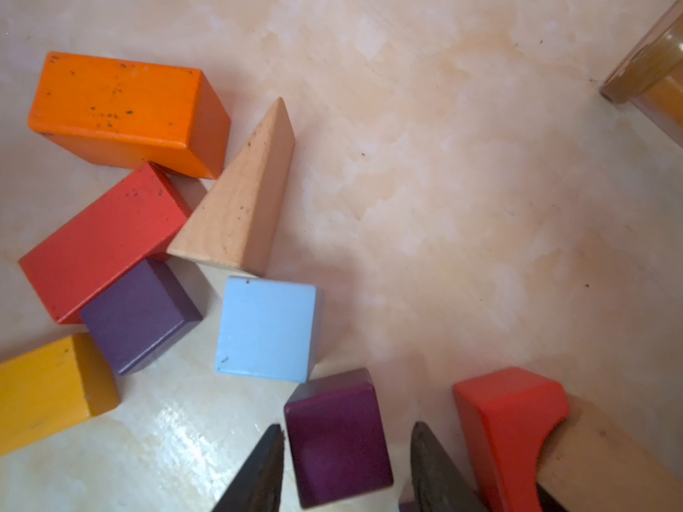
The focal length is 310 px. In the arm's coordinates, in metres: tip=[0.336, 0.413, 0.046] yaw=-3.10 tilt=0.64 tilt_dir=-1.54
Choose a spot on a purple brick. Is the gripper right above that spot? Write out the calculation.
Purple brick: pixel (338, 440)
Spot straight below the gripper: (346, 441)
Error right in the image ~ -0.002 m
Error up in the image ~ 0.001 m
Image right, in the arm's axes = (cos(yaw), sin(yaw)) = (cos(-3.10), sin(-3.10)) = (-0.999, -0.042)
Image up, in the arm's axes = (-sin(yaw), cos(yaw)) = (0.042, -0.999)
Move = error right * image right + error up * image up = -0.002 * (-0.999, -0.042) + 0.001 * (0.042, -0.999) = (0.002, -0.001) m
Goal = tip + move = (0.336, 0.413) + (0.002, -0.001) = (0.338, 0.412) m
Distance to move = sqrt(0.002**2 + (-0.001)**2) = 0.002 m
Lined up (within 0.02 m)? 0.002 < 0.02, so yes
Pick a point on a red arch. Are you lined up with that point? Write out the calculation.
Red arch: pixel (507, 430)
Spot straight below the gripper: (346, 441)
Error right in the image ~ 0.051 m
Error up in the image ~ 0.004 m
Image right, in the arm's axes = (cos(yaw), sin(yaw)) = (cos(-3.10), sin(-3.10)) = (-0.999, -0.042)
Image up, in the arm's axes = (-sin(yaw), cos(yaw)) = (0.042, -0.999)
Move = error right * image right + error up * image up = 0.051 * (-0.999, -0.042) + 0.004 * (0.042, -0.999) = (-0.051, -0.006) m
Goal = tip + move = (0.336, 0.413) + (-0.051, -0.006) = (0.285, 0.407) m
Distance to move = sqrt((-0.051)**2 + (-0.006)**2) = 0.051 m
Lined up (within 0.02 m)? 0.051 >= 0.02, so no
